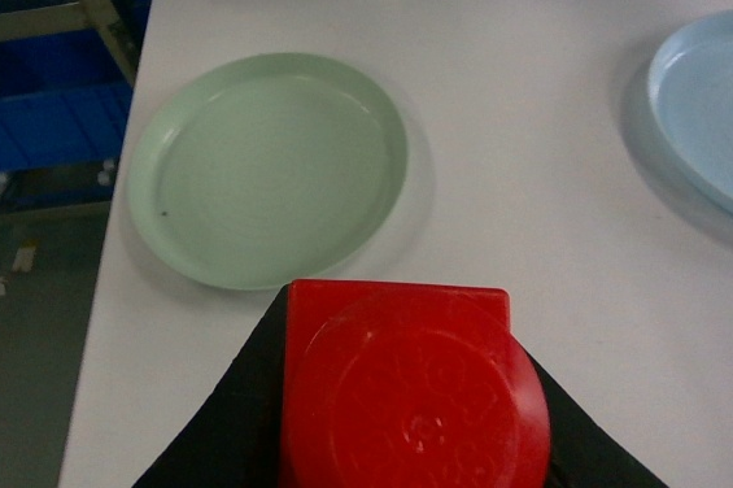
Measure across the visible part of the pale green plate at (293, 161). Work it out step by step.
Physical size: about 18.3 cm
Edges: (132, 215), (403, 125)
Size in pixels = sqrt((403 - 132)^2 + (215 - 125)^2) = 286 px
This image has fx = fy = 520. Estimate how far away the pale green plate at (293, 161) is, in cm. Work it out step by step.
Distance = focal length * physical size / size in pixels = 520 * 18.3 / 286 = 33.3 cm
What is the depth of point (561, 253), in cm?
29.6
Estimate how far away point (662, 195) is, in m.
0.308
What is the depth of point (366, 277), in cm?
30.1
